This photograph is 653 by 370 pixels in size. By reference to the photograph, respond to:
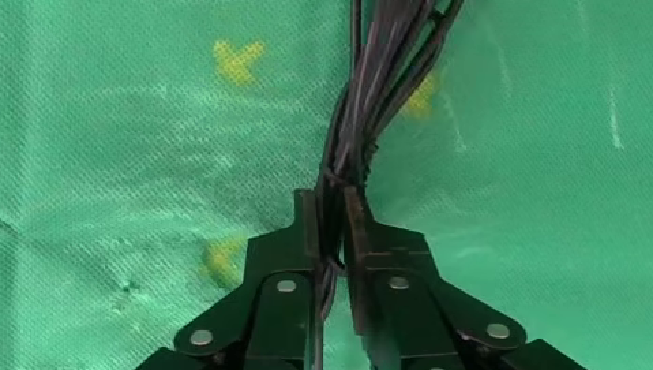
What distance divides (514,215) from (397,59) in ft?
0.259

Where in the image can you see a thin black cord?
(394, 19)

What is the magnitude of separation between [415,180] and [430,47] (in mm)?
45

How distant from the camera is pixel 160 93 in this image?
180mm

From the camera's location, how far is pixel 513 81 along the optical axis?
0.201m

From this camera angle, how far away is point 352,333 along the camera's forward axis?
0.692ft

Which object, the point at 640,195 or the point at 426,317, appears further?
the point at 640,195

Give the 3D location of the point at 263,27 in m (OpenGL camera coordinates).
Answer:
(-0.019, 0.048, -0.182)

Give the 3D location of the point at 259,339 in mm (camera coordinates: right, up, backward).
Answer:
(-11, -26, -99)

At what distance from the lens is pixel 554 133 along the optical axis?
0.208 meters

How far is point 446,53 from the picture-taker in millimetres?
194

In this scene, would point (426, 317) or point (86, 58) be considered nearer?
point (426, 317)

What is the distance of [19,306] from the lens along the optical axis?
0.184m

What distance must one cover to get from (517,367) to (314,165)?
0.111 metres

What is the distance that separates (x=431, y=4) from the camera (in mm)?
170

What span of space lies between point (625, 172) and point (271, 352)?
0.556 ft

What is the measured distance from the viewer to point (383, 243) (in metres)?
0.134
